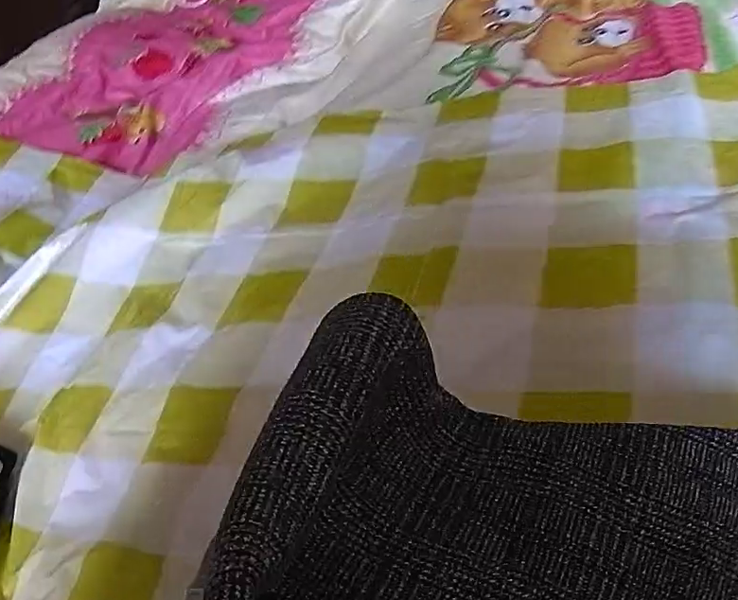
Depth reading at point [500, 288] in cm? About 39.2 cm
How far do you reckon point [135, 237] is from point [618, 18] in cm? About 50.0 cm
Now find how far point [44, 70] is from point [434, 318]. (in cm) About 68.6 cm
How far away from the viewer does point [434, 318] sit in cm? About 39.0 cm
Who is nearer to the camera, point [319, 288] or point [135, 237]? Point [319, 288]
